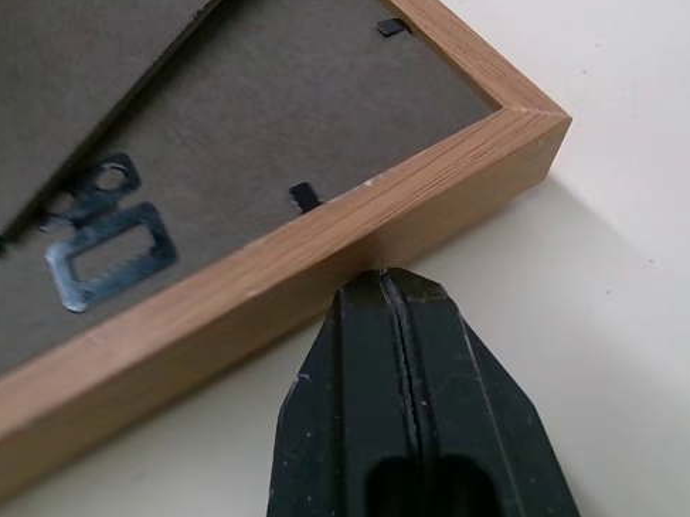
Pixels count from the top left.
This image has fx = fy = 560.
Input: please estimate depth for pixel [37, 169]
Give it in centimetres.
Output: 10.5 cm
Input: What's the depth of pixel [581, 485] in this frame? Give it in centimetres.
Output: 9.4 cm
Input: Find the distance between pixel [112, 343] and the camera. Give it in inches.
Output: 3.2 in
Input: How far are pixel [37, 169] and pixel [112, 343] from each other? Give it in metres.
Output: 0.046 m
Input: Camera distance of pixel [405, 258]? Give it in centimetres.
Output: 10.3 cm
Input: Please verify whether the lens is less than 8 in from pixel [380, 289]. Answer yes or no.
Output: yes
